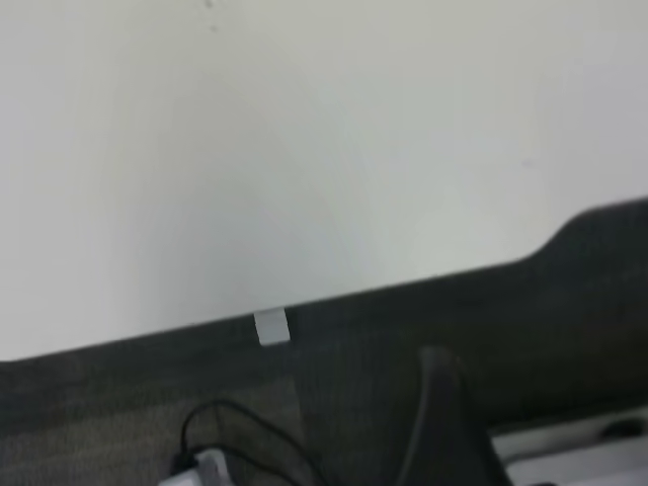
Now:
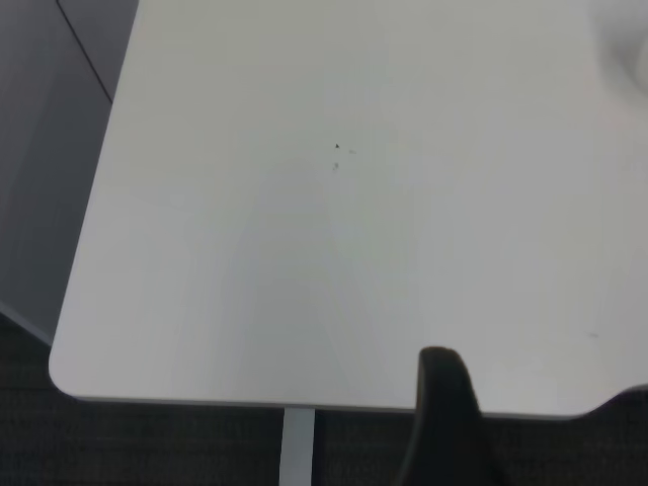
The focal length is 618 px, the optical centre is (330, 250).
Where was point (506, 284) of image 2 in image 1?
[433, 132]
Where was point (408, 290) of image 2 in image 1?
[330, 164]
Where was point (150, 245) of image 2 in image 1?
[29, 178]
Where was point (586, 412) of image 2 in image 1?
[536, 250]
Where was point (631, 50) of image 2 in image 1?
out of view
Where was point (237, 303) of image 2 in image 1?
[148, 222]
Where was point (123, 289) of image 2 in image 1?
[16, 235]
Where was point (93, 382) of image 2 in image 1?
[19, 343]
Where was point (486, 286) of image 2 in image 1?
[412, 140]
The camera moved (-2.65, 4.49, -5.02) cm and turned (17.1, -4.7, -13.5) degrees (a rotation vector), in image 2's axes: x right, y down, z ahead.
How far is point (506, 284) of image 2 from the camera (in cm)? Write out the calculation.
Match in image 1: (433, 132)
Lens distortion: small
Corrected for the turn = (433, 132) rotated by (-17.1, 4.7, 13.5) degrees = (488, 350)
Parallax in y = 350 - 284 = 66 px
Pixels from centre = 350 - 250 = 100 px
Depth = (focal length * move down - pixels from centre * move ahead) / parallax = (618 * 4.49 - 100 * (-5.02)) / 66 = (2774.82 - (-502)) / 66 = 3276.82 / 66 = 49.6 cm
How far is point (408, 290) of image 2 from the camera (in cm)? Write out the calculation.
Match in image 1: (330, 164)
Lens distortion: small
Corrected for the turn = (330, 164) rotated by (-17.1, 4.7, 13.5) degrees = (379, 357)
Parallax in y = 357 - 290 = 67 px
Pixels from centre = 357 - 250 = 107 px
Depth = (focal length * move down - pixels from centre * move ahead) / parallax = (618 * 4.49 - 107 * (-5.02)) / 67 = (2774.82 - (-537.14)) / 67 = 3311.96 / 67 = 49.4 cm
